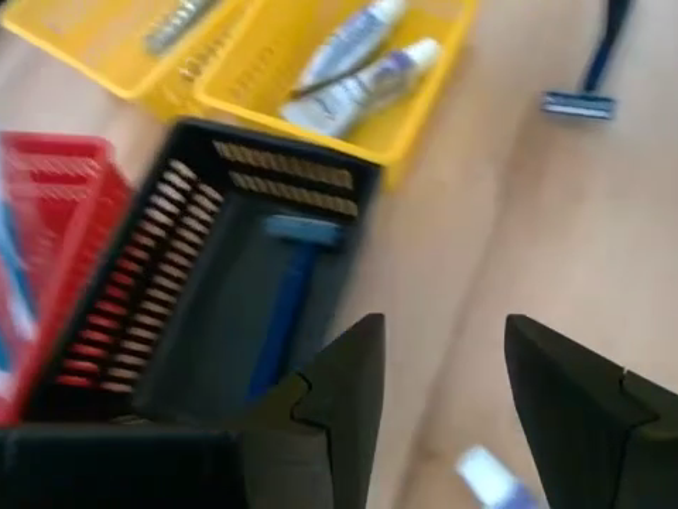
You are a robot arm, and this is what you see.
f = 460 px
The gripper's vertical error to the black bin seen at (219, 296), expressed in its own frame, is 4.8 cm down.
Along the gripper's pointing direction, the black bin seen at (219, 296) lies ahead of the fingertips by 12.8 cm.
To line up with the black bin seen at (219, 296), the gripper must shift left.
